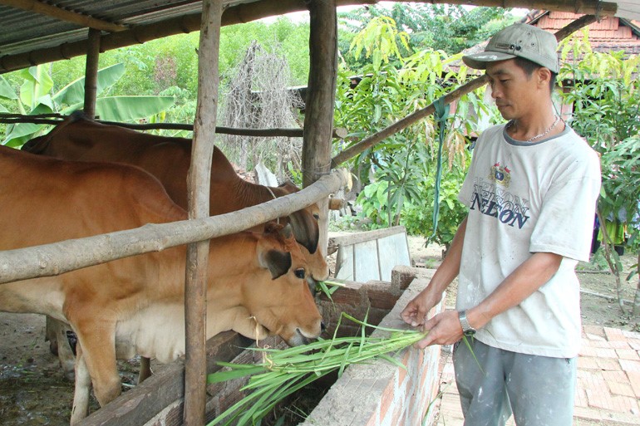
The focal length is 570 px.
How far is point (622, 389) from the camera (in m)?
4.199
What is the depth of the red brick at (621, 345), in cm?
507.4
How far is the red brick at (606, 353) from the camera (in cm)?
486.7
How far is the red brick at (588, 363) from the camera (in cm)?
465.2
